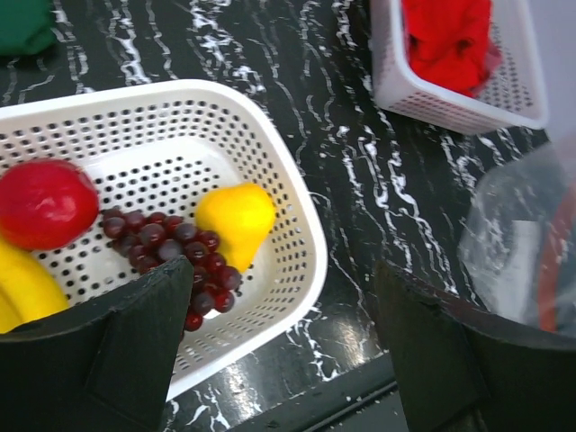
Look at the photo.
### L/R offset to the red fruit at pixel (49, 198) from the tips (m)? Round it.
0.18 metres left

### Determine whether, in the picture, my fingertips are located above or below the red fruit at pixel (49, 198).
below

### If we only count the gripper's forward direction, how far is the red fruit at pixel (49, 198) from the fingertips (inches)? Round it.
4 inches

